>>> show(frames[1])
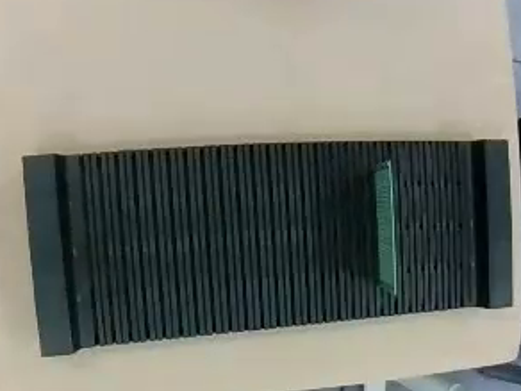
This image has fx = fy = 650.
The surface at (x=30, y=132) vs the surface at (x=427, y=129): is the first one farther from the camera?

no

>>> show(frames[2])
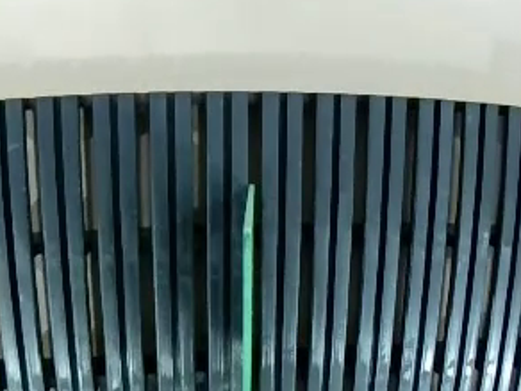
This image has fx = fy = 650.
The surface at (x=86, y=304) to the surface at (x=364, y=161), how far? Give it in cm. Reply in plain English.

Straight line: 9.3cm.

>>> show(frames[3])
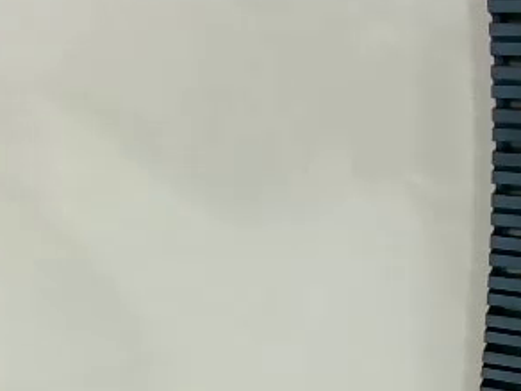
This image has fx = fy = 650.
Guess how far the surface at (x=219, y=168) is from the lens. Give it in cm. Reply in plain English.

That's 31.6cm.

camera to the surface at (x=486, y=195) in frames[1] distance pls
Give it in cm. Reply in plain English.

I'd say 64.1cm.

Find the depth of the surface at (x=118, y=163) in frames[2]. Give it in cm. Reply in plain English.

17.7cm.

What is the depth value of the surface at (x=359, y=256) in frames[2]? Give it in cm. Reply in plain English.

It's about 19.5cm away.

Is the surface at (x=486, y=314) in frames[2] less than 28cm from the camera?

yes

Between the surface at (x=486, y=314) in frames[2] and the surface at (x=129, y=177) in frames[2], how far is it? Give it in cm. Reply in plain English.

That's roughly 12.4cm.

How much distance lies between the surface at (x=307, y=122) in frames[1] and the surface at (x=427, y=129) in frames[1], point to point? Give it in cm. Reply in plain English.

Close to 13.5cm.

